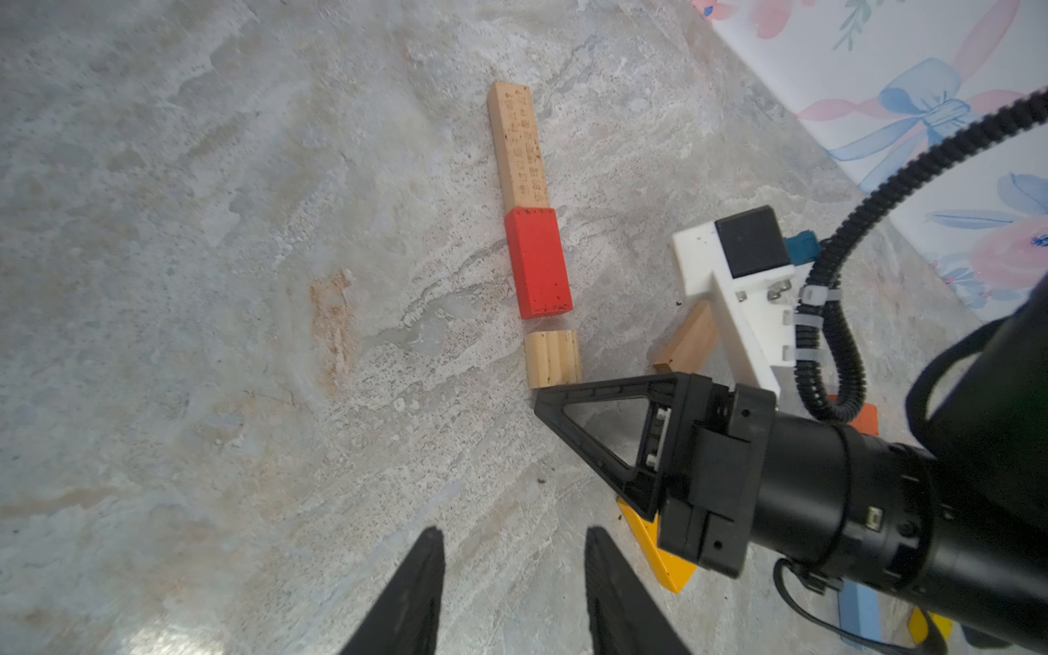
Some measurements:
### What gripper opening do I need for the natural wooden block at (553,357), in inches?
1.2 inches

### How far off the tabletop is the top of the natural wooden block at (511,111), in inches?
0.6 inches

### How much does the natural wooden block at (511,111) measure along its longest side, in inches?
2.9 inches

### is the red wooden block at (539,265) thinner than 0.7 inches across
No

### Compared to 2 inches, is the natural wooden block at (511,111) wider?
No

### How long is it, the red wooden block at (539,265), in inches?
2.4 inches

